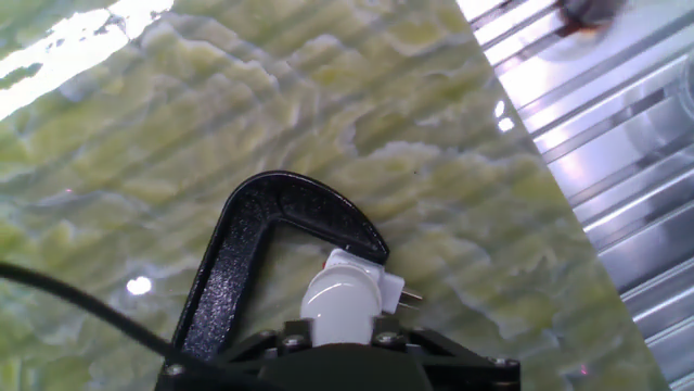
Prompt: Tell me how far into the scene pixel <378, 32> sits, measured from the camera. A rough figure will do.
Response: 39 cm.

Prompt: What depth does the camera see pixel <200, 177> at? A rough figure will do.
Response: 41 cm.

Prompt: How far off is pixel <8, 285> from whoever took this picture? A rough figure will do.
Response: 43 cm.

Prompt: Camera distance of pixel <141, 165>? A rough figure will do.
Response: 41 cm.

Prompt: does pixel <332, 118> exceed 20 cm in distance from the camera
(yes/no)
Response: Yes.

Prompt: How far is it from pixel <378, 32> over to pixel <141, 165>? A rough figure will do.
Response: 23 cm.

